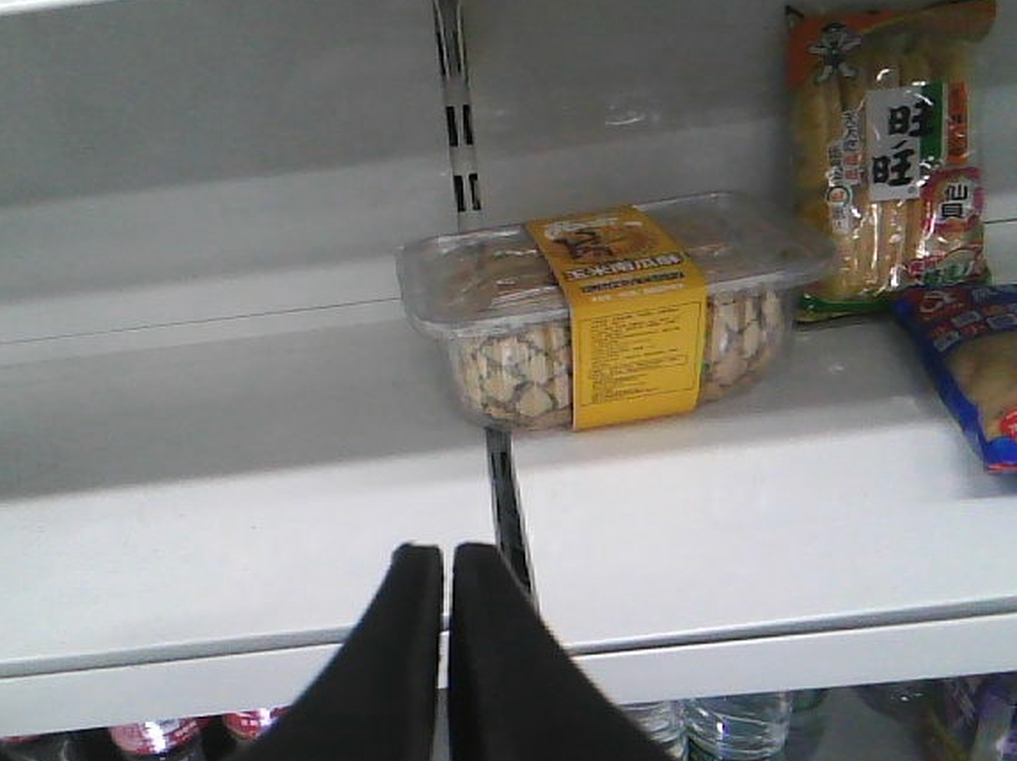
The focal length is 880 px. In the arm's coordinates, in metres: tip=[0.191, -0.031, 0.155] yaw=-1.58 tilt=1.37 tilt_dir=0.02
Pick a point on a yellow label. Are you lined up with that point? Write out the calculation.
Yellow label: pixel (632, 284)
Where the gripper would land if it went straight down: below the picture
Gap right in the picture ≈ 0.089 m
Gap up in the picture ≈ 0.373 m
Picture right, in the arm's axes = (cos(yaw), sin(yaw)) = (cos(-1.58), sin(-1.58)) = (-0.009, -1.000)
Picture up, in the arm's axes = (-sin(yaw), cos(yaw)) = (1.000, -0.009)
Move = gap right · picture right + gap up · picture up = 0.089 · (-0.009, -1.000) + 0.373 · (1.000, -0.009) = (0.372, -0.092) m
Goal = tip + move = (0.191, -0.031) + (0.372, -0.092) = (0.563, -0.123) m
Length of the move = √(0.372² + (-0.092)²) = 0.383 m
Lined up (within 0.02 m)? 0.383 ≥ 0.02, so no
